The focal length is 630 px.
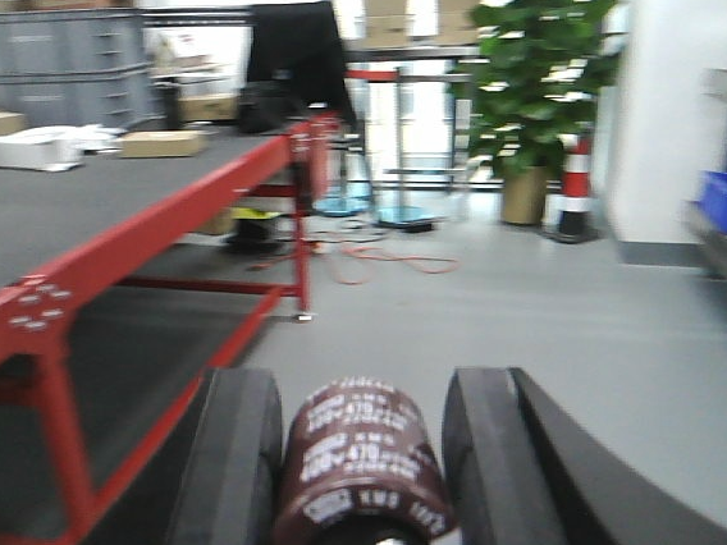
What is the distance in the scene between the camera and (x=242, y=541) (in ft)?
0.258

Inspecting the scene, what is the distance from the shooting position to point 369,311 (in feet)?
8.673

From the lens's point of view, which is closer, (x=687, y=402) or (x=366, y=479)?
(x=366, y=479)

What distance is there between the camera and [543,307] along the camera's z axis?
8.515ft

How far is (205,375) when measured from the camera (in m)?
0.112

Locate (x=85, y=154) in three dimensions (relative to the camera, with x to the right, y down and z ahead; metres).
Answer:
(-0.674, -0.288, 1.524)

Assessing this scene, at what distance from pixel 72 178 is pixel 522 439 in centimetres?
136.4

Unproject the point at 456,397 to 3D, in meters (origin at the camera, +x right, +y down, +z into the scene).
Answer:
(0.016, 0.022, 0.110)

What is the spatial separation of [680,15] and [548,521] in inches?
120.89

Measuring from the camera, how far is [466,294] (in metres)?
2.730

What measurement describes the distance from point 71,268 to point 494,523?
3.368 feet

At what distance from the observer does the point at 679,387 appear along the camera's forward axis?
79.50 inches

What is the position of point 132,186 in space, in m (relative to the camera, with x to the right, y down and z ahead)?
(-0.463, -0.174, 1.263)

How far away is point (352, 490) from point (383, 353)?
2248 millimetres

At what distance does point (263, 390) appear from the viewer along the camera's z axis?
10.9cm

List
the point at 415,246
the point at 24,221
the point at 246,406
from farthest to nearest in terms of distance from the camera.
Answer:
the point at 415,246 → the point at 24,221 → the point at 246,406

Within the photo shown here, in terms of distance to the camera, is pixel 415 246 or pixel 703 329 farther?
pixel 415 246

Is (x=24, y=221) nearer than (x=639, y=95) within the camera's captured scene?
Yes

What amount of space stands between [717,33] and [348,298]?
1.910 meters

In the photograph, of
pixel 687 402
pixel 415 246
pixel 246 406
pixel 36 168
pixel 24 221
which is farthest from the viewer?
pixel 415 246

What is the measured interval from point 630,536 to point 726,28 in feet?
10.200

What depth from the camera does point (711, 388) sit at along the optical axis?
78.81 inches

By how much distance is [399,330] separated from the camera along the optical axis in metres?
2.477
